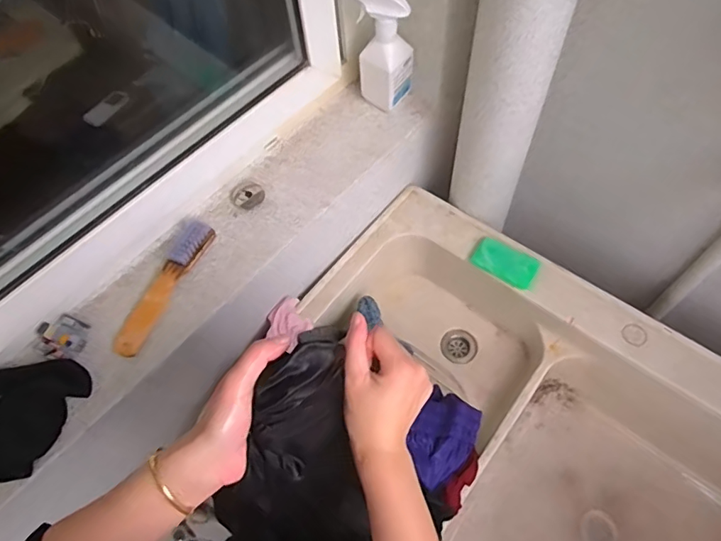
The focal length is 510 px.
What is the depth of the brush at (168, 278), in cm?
67.9
